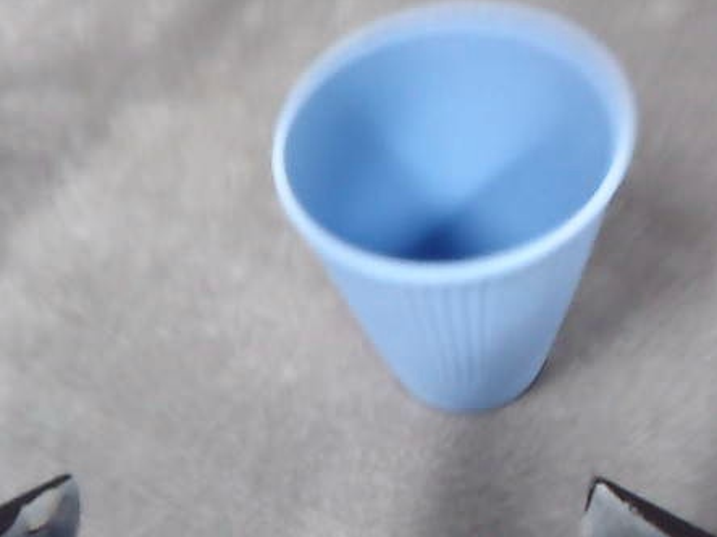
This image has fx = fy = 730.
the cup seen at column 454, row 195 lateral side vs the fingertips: Right.
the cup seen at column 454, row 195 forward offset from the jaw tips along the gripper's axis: 113 millimeters.
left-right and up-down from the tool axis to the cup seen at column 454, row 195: 37 millimeters to the right, then 37 millimeters up.
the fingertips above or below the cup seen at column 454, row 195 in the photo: Below.
